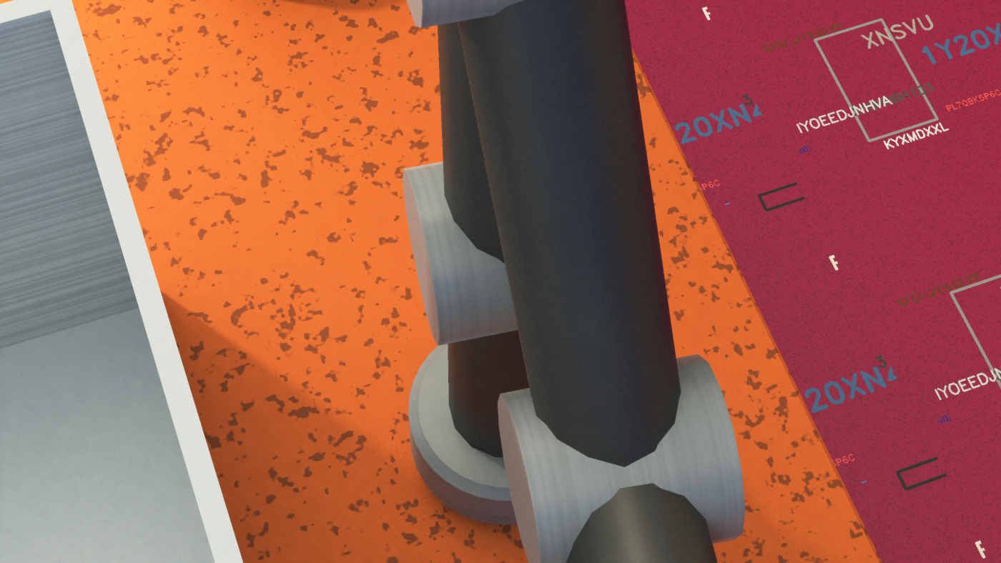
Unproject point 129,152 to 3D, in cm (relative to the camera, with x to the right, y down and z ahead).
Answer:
(-16.6, -5.8, 87.7)

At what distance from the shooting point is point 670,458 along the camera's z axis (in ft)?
1.97

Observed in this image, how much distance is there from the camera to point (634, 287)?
1.859ft

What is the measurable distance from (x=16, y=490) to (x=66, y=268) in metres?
0.09

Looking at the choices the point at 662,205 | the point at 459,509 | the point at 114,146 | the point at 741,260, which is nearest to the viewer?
the point at 114,146

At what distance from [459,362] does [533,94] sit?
21.1 cm

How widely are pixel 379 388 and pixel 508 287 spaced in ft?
0.66

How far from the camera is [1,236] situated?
754 millimetres

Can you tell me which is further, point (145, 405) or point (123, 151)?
point (123, 151)

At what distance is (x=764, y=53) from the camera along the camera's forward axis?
1.66 metres

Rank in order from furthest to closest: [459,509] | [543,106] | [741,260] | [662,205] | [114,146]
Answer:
[741,260] → [662,205] → [459,509] → [114,146] → [543,106]

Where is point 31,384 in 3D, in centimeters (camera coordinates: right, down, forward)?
(-19.7, 4.3, 82.0)

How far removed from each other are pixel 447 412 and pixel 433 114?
6.57 inches

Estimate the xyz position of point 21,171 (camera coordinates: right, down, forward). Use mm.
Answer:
(-177, -40, 721)

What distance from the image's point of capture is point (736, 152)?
1.61 meters

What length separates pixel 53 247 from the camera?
0.77 metres

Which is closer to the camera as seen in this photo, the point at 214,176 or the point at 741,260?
the point at 214,176

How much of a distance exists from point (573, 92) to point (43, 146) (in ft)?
0.86

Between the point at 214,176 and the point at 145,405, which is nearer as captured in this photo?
the point at 145,405

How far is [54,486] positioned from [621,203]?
0.35m

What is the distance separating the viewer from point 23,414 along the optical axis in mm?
814

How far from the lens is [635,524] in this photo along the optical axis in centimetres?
59.0

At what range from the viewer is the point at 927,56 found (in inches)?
65.36
